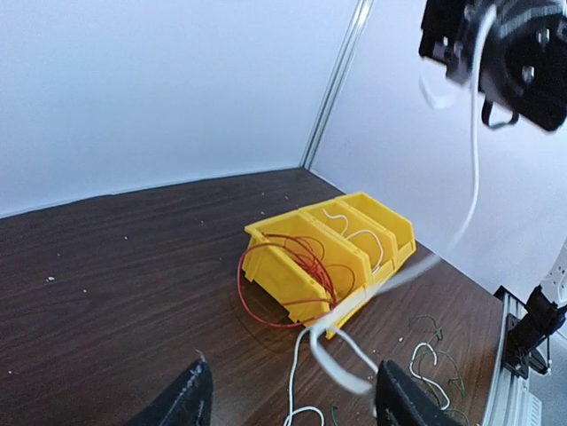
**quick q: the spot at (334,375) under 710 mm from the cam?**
Yes

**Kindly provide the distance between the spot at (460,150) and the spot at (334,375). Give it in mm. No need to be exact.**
629 mm

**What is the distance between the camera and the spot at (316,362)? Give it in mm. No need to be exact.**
Estimated at 340 mm.

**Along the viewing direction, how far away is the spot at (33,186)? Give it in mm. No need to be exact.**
The depth is 383 mm.

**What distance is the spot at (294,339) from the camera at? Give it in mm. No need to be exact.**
362 mm from the camera.

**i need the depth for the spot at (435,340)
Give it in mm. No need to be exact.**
The spot at (435,340) sits about 429 mm away.

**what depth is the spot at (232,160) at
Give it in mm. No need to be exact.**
Maybe 731 mm.

